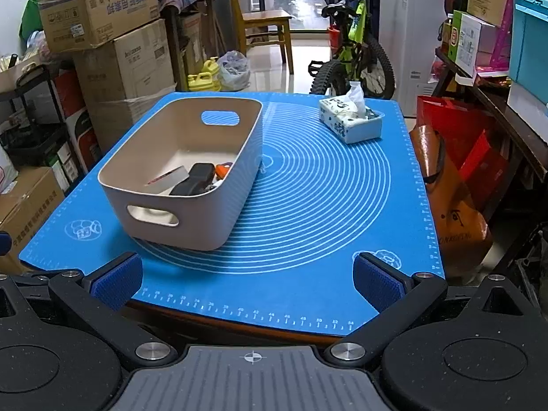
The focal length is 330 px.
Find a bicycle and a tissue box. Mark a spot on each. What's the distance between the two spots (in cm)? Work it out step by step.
Bicycle: pixel (361, 59), depth ≈ 126.6 cm
Tissue box: pixel (337, 112), depth ≈ 69.2 cm
Difference in the image plane ≈ 44.7 cm
Depth difference = 126.6 − 69.2 = 57.4 cm
Distance = √(difference in the image plane² + depth difference²) = √(44.7² + 57.4²) = 72.8 cm
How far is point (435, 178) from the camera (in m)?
0.801
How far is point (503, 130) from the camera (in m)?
0.924
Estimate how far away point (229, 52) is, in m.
2.127
